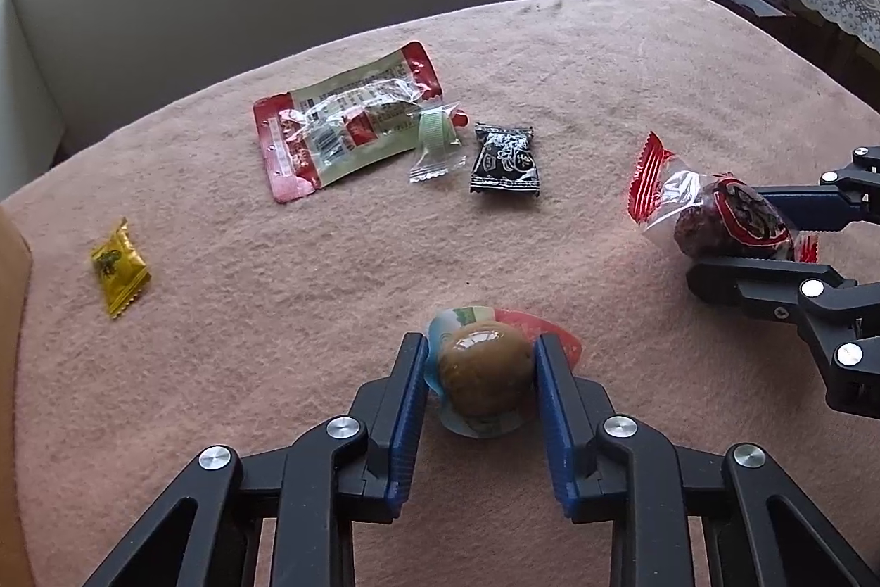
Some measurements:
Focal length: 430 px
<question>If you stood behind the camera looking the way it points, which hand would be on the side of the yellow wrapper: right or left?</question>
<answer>left</answer>
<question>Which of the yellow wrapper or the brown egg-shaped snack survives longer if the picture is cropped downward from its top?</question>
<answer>the brown egg-shaped snack</answer>
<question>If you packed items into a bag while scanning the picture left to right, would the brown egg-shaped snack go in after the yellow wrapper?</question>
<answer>yes</answer>
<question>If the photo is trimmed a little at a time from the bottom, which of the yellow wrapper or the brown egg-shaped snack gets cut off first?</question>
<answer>the brown egg-shaped snack</answer>
